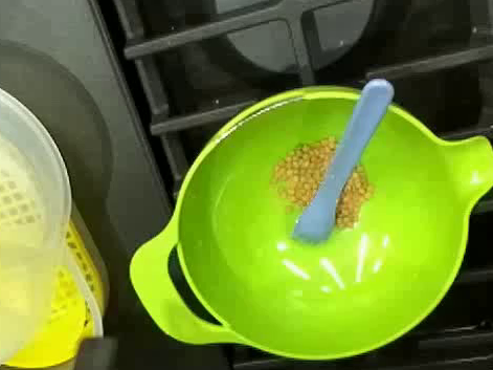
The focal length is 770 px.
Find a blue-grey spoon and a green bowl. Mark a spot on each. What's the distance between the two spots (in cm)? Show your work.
Blue-grey spoon: at (346, 164), depth ≈ 49.0 cm
Green bowl: at (405, 247), depth ≈ 52.2 cm
Difference across the image ≈ 7.0 cm
Depth difference = 52.2 - 49.0 = 3.2 cm
Distance = √(difference across the image² + depth difference²) = √(7.0² + 3.2²) = 7.7 cm
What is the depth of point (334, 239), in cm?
54.9
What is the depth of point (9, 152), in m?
0.50
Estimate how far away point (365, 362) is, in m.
0.67
